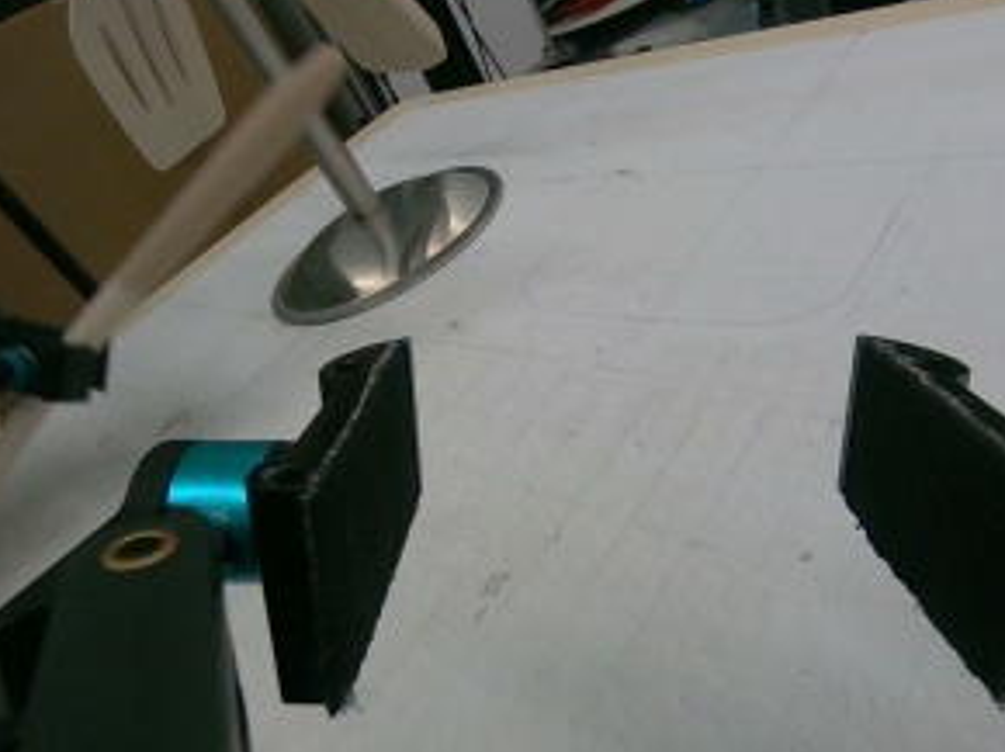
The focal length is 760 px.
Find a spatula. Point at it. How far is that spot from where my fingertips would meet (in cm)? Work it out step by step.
Where the fingertips would meet: at (615, 406), depth ≈ 11.2 cm
Spatula: at (133, 25), depth ≈ 36.9 cm
Ahead = object depth - fingertip depth = 36.9 - 11.2 = 25.7 cm
Right of the fingertips ≈ -21.7 cm
Down from the fingertips ≈ -17.2 cm
Straight-line distance = √(ahead² + right² + down²) = √(25.7² + (-21.7)² + (-17.2)²) = 37.8 cm
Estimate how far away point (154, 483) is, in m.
0.077
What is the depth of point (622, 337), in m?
0.270
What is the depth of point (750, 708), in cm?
15.5
